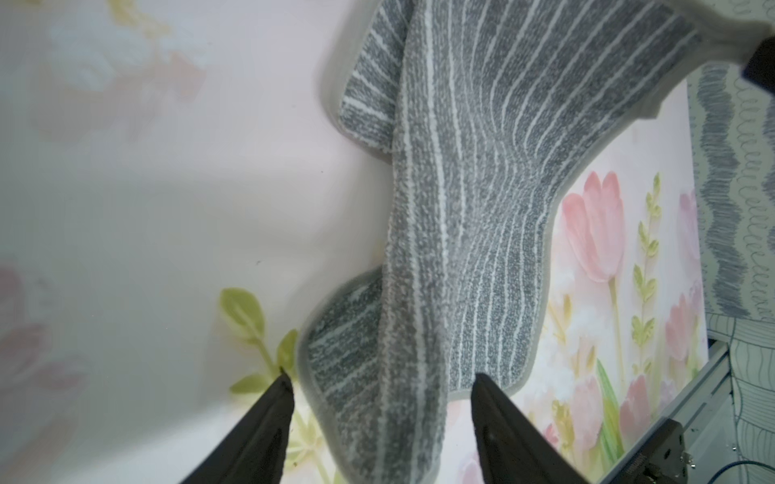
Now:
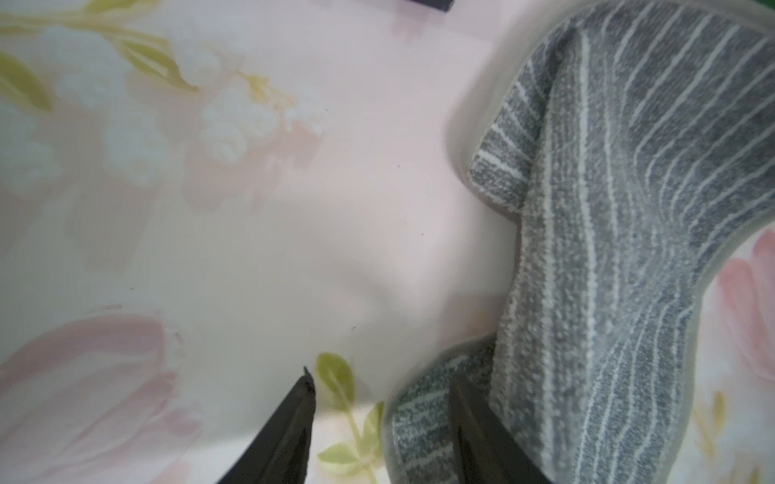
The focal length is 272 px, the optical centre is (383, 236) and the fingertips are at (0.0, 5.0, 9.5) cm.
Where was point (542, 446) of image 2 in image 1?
[415, 330]
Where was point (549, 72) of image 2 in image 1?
[406, 19]
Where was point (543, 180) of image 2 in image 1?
[402, 118]
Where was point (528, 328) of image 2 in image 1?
[399, 244]
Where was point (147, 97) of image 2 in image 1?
out of view
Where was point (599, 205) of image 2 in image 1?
[445, 133]
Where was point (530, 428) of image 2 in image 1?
[406, 321]
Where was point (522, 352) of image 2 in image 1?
[397, 265]
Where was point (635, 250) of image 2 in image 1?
[479, 168]
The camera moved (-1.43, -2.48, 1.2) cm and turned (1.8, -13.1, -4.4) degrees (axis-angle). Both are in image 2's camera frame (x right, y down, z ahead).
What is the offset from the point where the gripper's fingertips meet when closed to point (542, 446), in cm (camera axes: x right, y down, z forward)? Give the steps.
Same point in image 1: (415, 330)
Lens distortion: small
Without the rotation = (415, 330) rotated by (-1.8, 13.1, 4.4) degrees = (473, 350)
Disparity in y = 350 - 446 = -96 px
Pixels from centre = 350 - 236 = 114 px
Depth = (focal length * move down - pixels from centre * move ahead) / disparity = (272 * (-2.48) - 114 * 1.2) / (-96) = (-674.56 - 136.8) / (-96) = -811.36 / (-96) = 8.5 cm
Right of the camera: about 5.0 cm
Down from the camera: about 6.1 cm
From the fingertips = (right, down, depth) - fingertips = (5.0, 6.1, 8.5) - (0.0, 5.0, 9.5) = (5.0, 1.1, -1.0) cm
Between the fingers? maybe
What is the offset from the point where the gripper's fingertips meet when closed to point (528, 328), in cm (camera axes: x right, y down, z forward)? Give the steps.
Same point in image 1: (399, 244)
Lens distortion: small
Without the rotation = (399, 244) rotated by (-1.8, 13.1, 4.4) degrees = (462, 257)
Disparity in y = 257 - 328 = -71 px
Pixels from centre = 257 - 236 = 21 px
Depth = (focal length * move down - pixels from centre * move ahead) / disparity = (272 * (-2.48) - 21 * 1.2) / (-71) = (-674.56 - 25.2) / (-71) = -699.76 / (-71) = 9.9 cm
Right of the camera: about 5.3 cm
Down from the camera: about 3.1 cm
From the fingertips = (right, down, depth) - fingertips = (5.3, 3.1, 9.9) - (0.0, 5.0, 9.5) = (5.3, -1.9, 0.4) cm
Between the fingers? no
